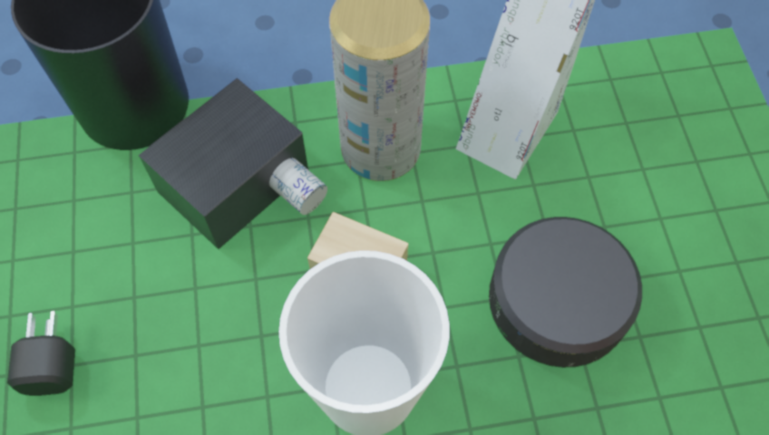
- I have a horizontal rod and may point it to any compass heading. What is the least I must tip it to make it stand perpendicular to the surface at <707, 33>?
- 88 degrees
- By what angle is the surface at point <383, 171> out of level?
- 90 degrees
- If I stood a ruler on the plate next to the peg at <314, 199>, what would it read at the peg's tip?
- 3 cm
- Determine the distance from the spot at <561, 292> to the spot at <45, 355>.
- 29 cm
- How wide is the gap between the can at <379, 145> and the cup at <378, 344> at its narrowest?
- 10 cm
